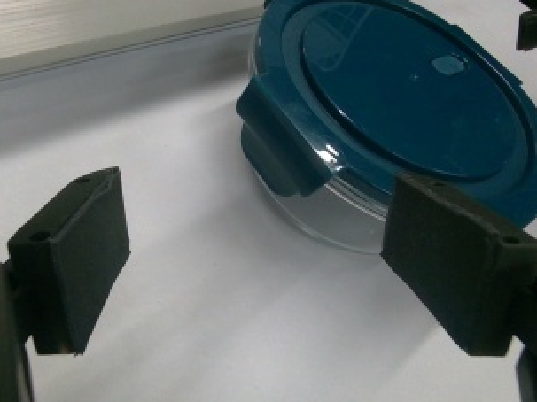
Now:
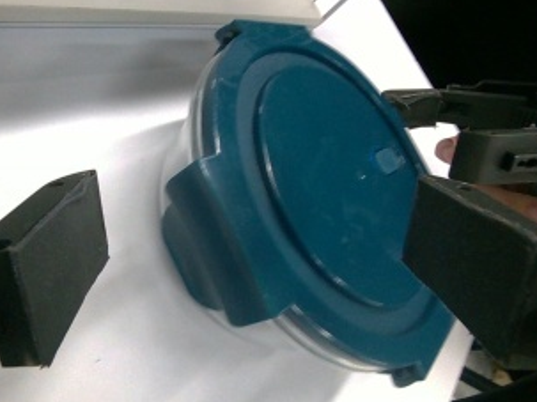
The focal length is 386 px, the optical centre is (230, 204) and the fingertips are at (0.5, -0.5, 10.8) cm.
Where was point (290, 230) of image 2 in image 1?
[339, 115]
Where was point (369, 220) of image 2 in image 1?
[427, 108]
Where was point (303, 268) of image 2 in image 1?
[360, 146]
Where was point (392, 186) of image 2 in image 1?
[454, 84]
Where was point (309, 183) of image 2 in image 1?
[359, 86]
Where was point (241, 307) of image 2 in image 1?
[310, 179]
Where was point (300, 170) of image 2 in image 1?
[345, 76]
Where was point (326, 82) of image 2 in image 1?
[368, 14]
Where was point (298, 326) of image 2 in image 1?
[361, 190]
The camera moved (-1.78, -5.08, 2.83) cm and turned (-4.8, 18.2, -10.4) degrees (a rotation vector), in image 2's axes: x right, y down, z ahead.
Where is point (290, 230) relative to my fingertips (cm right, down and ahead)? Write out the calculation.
In image 1: (339, 115)
Lens distortion: small
Without the rotation = (339, 115) rotated by (4.8, -18.2, 10.4) degrees = (232, 95)
Parallax in y = 95 − 230 = -135 px
Pixels from centre = 95 − 204 = -109 px
Depth = (focal length × move down − pixels from centre × move ahead) ÷ parallax = (386 × (-5.08) − (-109) × 2.83) ÷ (-135) = (-1960.88 − (-308.47)) ÷ (-135) = -1652.41 ÷ (-135) = 12.2 cm
Right of the camera = (x − centre x) × depth ÷ focal length = (290 − 230) × 12.2 ÷ 386 = 1.9 cm
Down from the camera = (y − centre y) × depth ÷ focal length = (230 − 204) × 12.2 ÷ 386 = 0.8 cm
From the fingertips = (right, down, depth) − fingertips = (1.9, 0.8, 12.2) − (0.5, -0.5, 10.8) = (1.4, 1.3, 1.4) cm
Is that point where the fingertips would close? maybe
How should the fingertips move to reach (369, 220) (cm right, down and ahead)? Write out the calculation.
In image 1: (427, 108)
Lens distortion: small
Without the rotation = (427, 108) rotated by (4.8, -18.2, 10.4) degrees = (308, 109)
Parallax in y = 109 − 220 = -111 px
Pixels from centre = 109 − 204 = -95 px
Depth = (focal length × move down − pixels from centre × move ahead) ÷ parallax = (386 × (-5.08) − (-95) × 2.83) ÷ (-111) = (-1960.88 − (-268.85)) ÷ (-111) = -1692.03 ÷ (-111) = 15.2 cm
Right of the camera = (x − centre x) × depth ÷ focal length = (369 − 230) × 15.2 ÷ 386 = 5.5 cm
Down from the camera = (y − centre y) × depth ÷ focal length = (220 − 204) × 15.2 ÷ 386 = 0.6 cm
From the fingertips = (right, down, depth) − fingertips = (5.5, 0.6, 15.2) − (0.5, -0.5, 10.8) = (5.0, 1.1, 4.4) cm
Is that point where the fingertips would close? no
